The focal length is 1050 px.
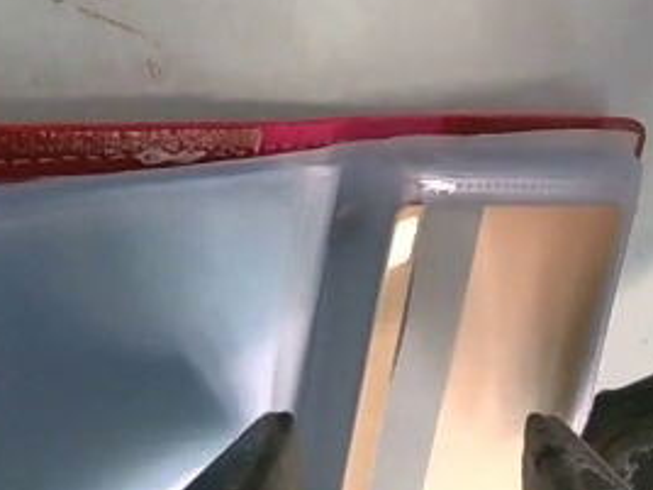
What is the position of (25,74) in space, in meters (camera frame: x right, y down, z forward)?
(-0.034, -0.019, 0.124)

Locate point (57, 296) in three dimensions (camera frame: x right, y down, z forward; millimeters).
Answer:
(-32, 6, 128)

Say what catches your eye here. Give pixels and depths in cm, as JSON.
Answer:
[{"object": "pale blue page", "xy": [86, 362], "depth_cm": 13.3}]

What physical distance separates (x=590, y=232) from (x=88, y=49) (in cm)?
9.4

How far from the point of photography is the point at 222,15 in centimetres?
14.0

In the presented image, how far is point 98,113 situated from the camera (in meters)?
0.132

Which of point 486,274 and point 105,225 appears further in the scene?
point 486,274

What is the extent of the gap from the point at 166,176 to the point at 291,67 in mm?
27

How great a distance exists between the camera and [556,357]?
0.187 m

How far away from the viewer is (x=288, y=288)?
0.505ft

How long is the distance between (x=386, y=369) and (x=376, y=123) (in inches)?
1.51

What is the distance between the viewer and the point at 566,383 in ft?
0.630

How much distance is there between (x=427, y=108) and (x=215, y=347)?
2.17 inches

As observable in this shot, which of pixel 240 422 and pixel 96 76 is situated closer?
pixel 96 76

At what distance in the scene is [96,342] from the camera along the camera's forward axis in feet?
0.438

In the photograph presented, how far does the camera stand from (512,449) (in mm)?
188

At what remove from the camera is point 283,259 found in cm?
15.2
